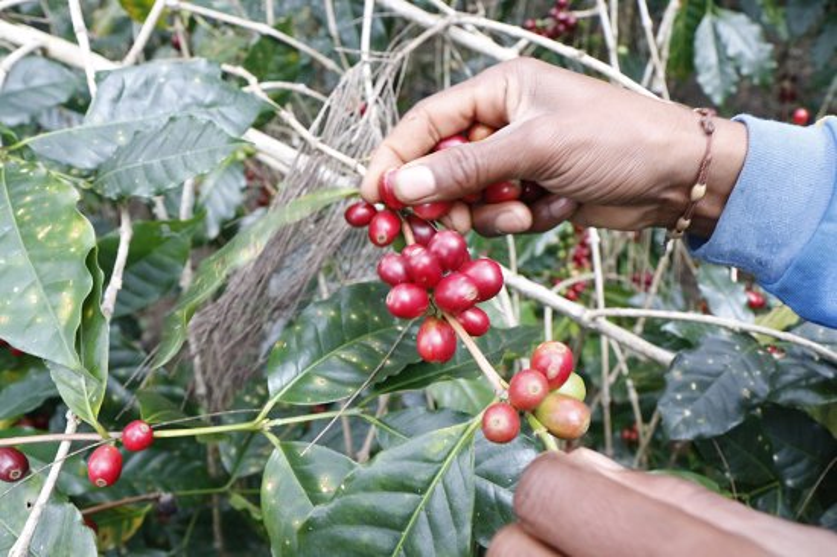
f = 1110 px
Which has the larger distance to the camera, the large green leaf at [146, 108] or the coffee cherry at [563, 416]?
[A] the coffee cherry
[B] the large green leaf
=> [B] the large green leaf
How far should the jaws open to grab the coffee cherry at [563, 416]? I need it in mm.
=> 12 mm.
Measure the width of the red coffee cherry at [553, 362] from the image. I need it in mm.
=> 13 mm.
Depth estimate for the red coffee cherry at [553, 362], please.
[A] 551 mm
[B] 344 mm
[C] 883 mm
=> [B] 344 mm
